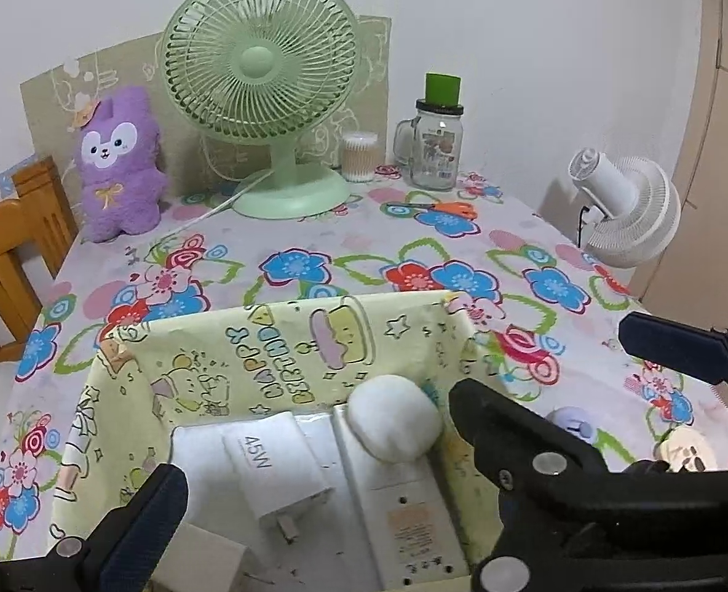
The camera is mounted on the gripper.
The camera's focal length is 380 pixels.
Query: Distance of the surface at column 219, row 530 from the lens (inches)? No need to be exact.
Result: 7 in
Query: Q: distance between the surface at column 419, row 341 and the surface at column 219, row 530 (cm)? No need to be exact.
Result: 16 cm
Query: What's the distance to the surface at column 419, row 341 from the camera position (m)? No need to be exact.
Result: 0.22 m
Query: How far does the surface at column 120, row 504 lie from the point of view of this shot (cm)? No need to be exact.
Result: 13 cm
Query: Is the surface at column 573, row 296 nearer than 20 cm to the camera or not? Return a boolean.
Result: false
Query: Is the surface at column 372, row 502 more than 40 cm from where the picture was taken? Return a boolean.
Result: false
